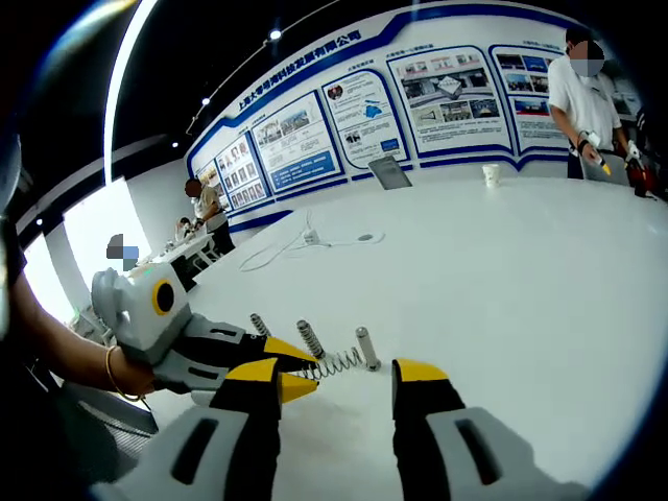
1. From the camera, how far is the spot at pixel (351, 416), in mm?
Approximately 169 mm.
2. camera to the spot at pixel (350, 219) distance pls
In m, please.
Approximately 0.77 m.
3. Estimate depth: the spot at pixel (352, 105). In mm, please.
Approximately 1864 mm.
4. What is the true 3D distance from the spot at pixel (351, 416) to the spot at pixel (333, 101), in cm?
Approximately 252 cm.
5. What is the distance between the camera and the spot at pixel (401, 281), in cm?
Approximately 35 cm.
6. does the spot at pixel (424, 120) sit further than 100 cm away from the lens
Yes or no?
Yes.
